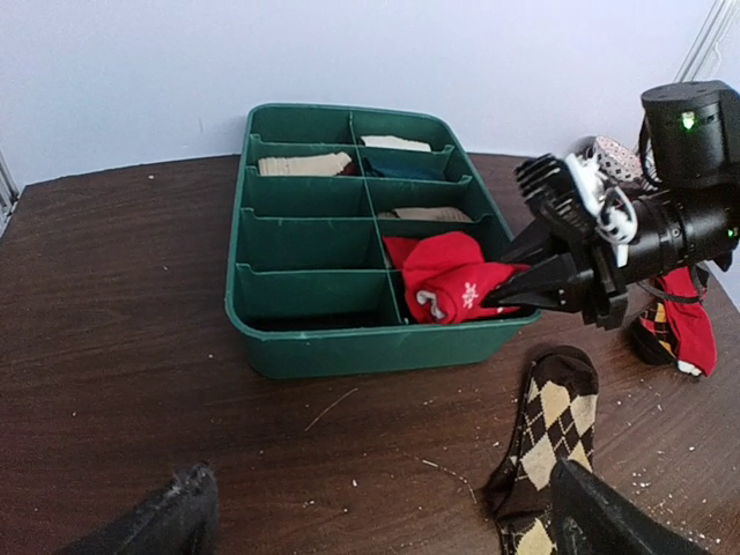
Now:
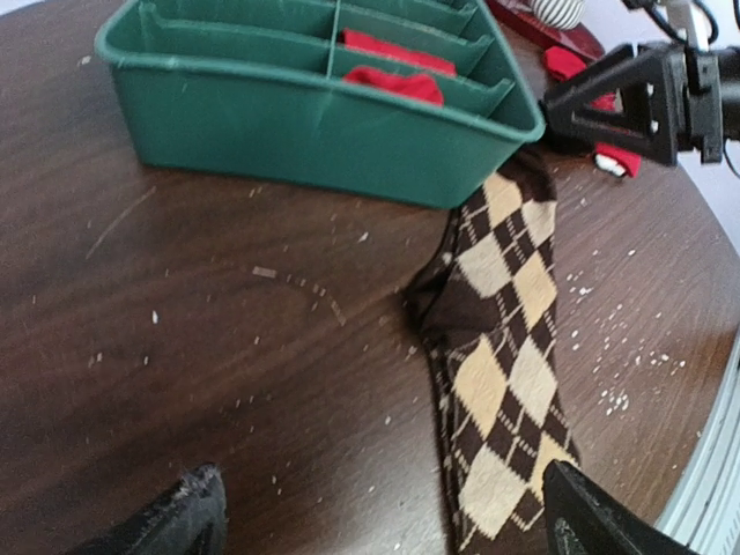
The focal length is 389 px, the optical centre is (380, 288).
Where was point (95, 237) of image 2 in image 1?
[312, 417]
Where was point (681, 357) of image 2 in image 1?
[718, 536]
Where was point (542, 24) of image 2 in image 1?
hidden
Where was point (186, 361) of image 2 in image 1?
[373, 515]
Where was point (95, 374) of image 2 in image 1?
[307, 512]
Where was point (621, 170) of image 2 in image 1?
[698, 371]
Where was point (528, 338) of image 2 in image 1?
hidden
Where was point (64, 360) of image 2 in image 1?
[284, 499]
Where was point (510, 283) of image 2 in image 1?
hidden
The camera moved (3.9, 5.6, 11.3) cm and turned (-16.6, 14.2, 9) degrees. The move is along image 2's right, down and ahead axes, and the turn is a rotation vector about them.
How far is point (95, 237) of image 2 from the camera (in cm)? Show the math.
Match in image 1: (312, 417)
Lens distortion: too large to triangulate
Depth ≈ 16.8 cm
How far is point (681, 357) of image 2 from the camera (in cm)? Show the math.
Match in image 1: (718, 536)
Lens distortion: too large to triangulate
Depth ≈ 28.5 cm
